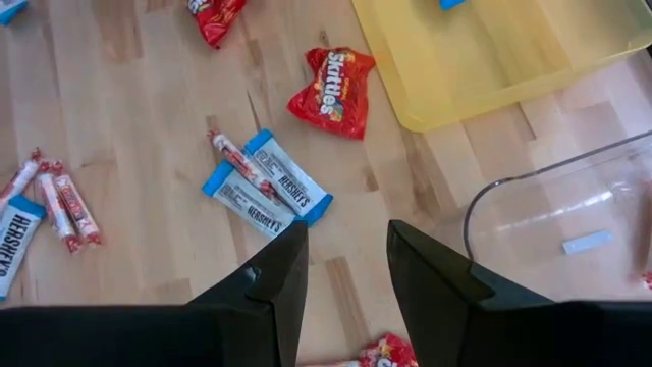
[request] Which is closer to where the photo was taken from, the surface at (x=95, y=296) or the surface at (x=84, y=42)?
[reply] surface at (x=95, y=296)
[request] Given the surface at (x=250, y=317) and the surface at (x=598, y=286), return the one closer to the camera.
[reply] surface at (x=250, y=317)
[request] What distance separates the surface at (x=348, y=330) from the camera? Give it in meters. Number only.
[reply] 0.261
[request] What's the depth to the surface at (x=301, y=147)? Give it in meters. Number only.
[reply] 0.294
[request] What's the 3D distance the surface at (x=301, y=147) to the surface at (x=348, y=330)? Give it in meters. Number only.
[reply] 0.157
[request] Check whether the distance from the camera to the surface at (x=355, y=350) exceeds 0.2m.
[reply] Yep
